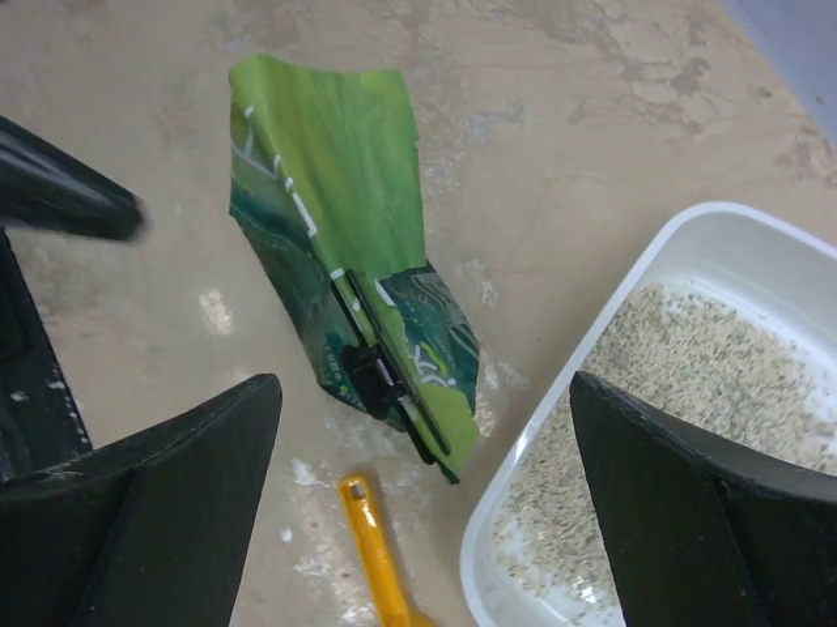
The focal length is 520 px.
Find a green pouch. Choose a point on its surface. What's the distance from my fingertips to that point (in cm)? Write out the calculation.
Where the fingertips would meet: pixel (423, 383), depth ≈ 14.9 cm
Green pouch: pixel (327, 192), depth ≈ 26.8 cm
Ahead = object depth - fingertip depth = 26.8 - 14.9 = 11.9 cm
Right of the fingertips ≈ -5.1 cm
Down from the fingertips ≈ -8.5 cm
Total distance = sqrt(ahead^2 + right^2 + down^2) = sqrt(11.9^2 + (-5.1)^2 + (-8.5)^2) = 15.5 cm
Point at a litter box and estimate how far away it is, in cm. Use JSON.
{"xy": [725, 251], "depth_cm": 40.8}
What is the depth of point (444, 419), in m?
0.25
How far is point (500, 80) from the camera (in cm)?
48.5
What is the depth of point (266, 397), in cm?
13.6
